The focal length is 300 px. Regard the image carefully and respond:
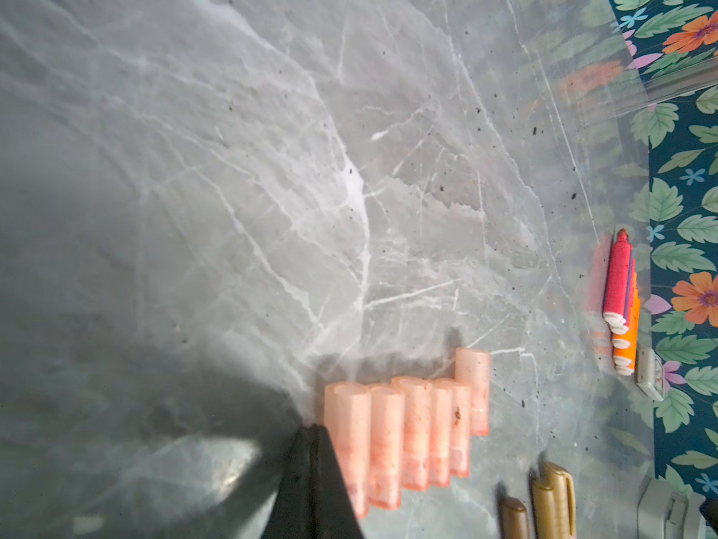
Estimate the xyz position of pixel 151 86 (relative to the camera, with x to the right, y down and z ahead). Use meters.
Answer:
(-0.052, -0.043, 0.069)

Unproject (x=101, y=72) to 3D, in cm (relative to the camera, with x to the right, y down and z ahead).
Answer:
(-5.9, -4.3, 6.2)

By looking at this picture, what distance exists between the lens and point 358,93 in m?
0.118

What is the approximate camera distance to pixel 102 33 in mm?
62

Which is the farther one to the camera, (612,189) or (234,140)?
(612,189)

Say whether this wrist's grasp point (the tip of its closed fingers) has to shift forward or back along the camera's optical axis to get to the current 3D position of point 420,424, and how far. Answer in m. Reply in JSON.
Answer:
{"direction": "forward", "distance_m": 0.024}

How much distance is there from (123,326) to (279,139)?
0.066 metres

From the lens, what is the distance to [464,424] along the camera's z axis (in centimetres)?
13.7

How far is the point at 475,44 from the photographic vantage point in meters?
0.184

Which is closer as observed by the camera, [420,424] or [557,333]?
[420,424]

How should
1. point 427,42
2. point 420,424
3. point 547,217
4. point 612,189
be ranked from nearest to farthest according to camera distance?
1. point 420,424
2. point 427,42
3. point 547,217
4. point 612,189

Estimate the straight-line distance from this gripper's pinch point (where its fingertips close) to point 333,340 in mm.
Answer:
30

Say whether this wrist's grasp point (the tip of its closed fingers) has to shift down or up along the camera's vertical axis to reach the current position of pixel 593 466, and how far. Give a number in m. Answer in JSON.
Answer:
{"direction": "down", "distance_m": 0.125}

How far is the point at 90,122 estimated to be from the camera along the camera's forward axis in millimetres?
60

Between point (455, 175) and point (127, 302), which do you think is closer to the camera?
point (127, 302)

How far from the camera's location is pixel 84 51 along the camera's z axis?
0.195 feet

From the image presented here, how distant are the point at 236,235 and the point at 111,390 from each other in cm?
4.6

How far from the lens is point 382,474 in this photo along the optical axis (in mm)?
102

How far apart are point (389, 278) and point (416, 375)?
0.043 meters

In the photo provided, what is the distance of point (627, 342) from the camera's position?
1.261ft

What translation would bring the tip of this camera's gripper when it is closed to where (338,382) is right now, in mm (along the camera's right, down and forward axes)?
(6, -14, 10)

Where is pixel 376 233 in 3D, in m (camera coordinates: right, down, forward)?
(0.006, -0.013, 0.122)

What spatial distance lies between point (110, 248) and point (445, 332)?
13.8 centimetres

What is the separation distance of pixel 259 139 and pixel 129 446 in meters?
0.083

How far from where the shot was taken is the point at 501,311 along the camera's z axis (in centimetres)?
19.6

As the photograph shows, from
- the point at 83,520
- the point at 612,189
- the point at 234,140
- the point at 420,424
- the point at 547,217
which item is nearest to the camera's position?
the point at 83,520

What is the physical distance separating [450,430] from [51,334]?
0.137 m
